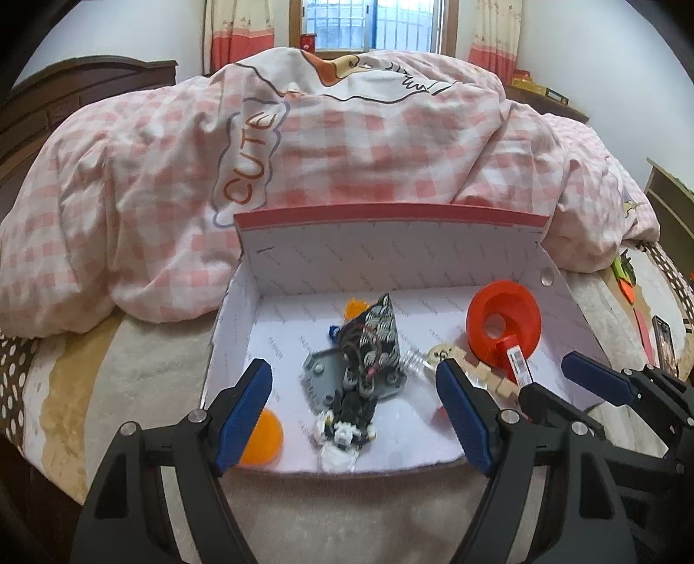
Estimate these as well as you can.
The camera sees pixel (252, 154) at a depth of twenty-one centimetres.
Of pixel (372, 365) and pixel (281, 173), the more remote from the camera is pixel (281, 173).
Seen from the camera, pixel (188, 130) lies at a depth of seventeen centimetres.
The distance from the camera to pixel (541, 257) is twenty-one centimetres.
From the lens, pixel (467, 199) is about twenty-one centimetres away.
The distance from the camera to pixel (477, 405) is eight centimetres.
